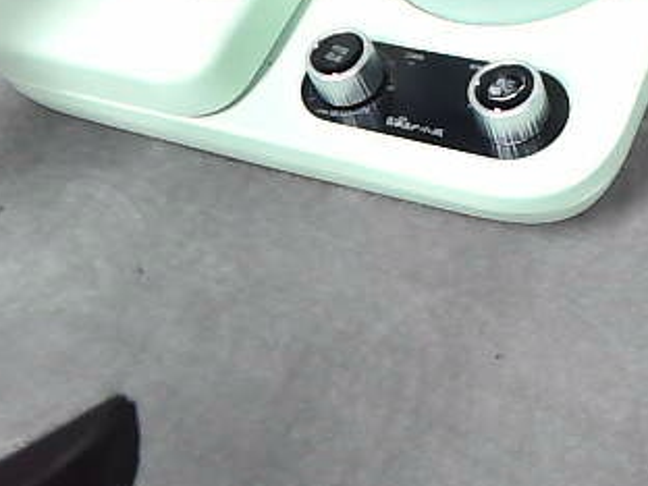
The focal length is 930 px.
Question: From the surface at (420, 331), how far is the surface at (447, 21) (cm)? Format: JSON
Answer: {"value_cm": 15.0}

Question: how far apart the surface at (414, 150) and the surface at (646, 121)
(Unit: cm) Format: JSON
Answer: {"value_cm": 12.4}

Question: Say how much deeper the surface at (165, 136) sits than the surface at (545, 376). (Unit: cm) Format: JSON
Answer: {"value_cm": 10.3}

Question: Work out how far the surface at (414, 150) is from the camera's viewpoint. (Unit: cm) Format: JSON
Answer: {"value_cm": 41.6}

